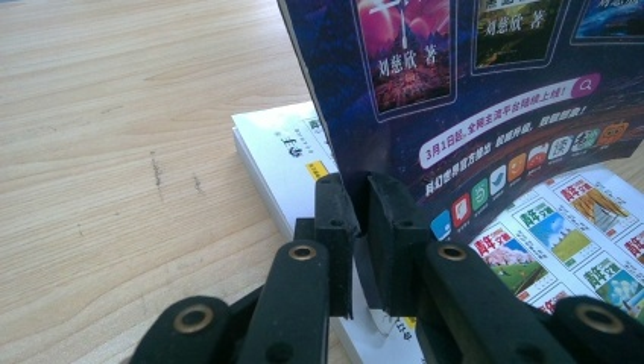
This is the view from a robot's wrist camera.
[INFO] distance from camera to point 131,103: 0.237 m
[INFO] real distance point 497,332 to point 131,103: 0.262 m
[INFO] point 571,146 depth estimate: 0.178 m
